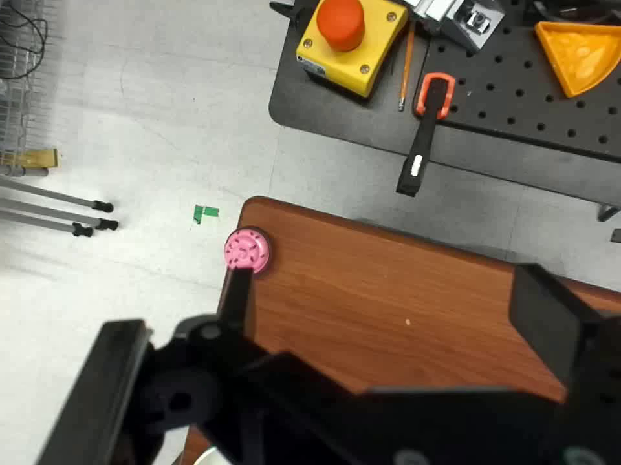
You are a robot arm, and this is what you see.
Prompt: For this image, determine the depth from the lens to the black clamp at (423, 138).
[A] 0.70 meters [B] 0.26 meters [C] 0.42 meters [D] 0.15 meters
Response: C

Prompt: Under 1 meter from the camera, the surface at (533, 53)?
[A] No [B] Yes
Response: B

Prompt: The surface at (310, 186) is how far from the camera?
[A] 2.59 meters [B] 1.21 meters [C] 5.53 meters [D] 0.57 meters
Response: B

